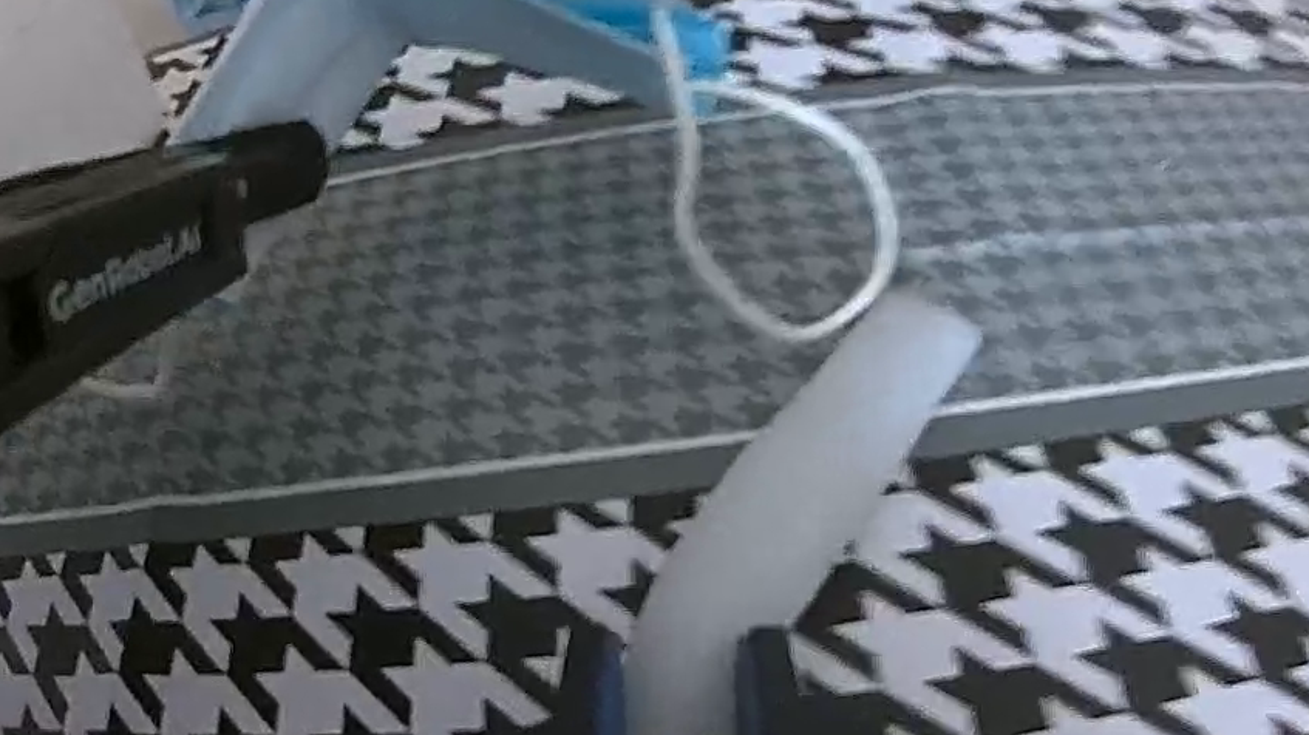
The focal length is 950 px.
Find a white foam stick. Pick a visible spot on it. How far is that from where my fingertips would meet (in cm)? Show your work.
Where the fingertips would meet: pixel (683, 671), depth ~ 12.9 cm
White foam stick: pixel (807, 484), depth ~ 14.5 cm
Forward = object depth - fingertip depth = 14.5 - 12.9 = 1.6 cm
Right of the fingertips ~ 1.9 cm
Down from the fingertips ~ -2.5 cm
Straight-line distance = sqrt(forward**2 + right**2 + down**2) = sqrt(1.6**2 + 1.9**2 + (-2.5)**2) = 3.5 cm
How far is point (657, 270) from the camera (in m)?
0.202
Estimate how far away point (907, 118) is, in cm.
22.9
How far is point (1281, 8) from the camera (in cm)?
26.3
